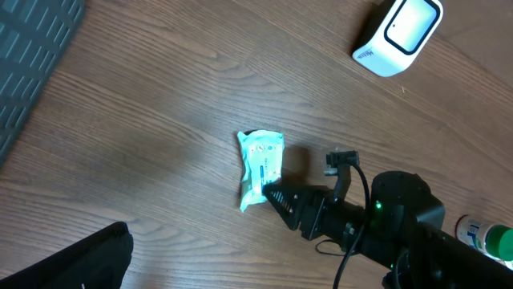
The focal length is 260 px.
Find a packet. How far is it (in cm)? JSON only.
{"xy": [262, 164], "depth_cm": 41.7}
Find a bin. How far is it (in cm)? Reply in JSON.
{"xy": [32, 48], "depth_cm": 26.6}
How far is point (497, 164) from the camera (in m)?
0.604
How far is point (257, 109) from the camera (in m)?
0.439
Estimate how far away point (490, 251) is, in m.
0.516
